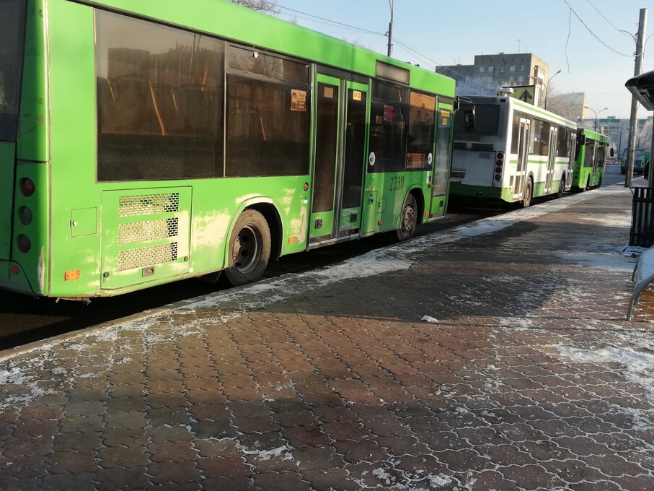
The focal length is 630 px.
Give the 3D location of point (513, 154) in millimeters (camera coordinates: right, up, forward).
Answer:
(5131, 2491, 17226)

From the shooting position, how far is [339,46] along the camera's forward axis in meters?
8.47

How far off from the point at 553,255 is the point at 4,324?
7.86 metres

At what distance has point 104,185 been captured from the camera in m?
5.26

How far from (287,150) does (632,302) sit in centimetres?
412

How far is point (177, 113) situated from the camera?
19.4ft

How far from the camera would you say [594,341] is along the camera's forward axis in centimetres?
552

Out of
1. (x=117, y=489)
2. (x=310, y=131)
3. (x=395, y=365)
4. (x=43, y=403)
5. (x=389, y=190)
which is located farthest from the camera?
(x=389, y=190)

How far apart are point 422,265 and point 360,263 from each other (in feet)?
2.84

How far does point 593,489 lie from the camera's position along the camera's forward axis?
10.4ft

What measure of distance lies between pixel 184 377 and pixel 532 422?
7.60 feet

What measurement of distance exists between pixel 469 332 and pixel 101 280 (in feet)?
10.7

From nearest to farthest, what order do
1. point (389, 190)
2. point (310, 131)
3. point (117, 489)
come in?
1. point (117, 489)
2. point (310, 131)
3. point (389, 190)

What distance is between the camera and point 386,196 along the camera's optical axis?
1025 cm

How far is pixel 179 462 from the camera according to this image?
328 centimetres

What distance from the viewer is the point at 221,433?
11.8 feet

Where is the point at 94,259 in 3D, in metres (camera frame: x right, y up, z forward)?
(-1.95, -0.12, 5.26)

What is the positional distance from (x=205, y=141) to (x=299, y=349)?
2.46 meters

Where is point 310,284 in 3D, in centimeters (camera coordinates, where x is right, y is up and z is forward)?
(-19, -45, 730)

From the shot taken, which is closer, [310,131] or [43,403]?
[43,403]

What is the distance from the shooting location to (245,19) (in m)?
6.72

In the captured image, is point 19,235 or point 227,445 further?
point 19,235
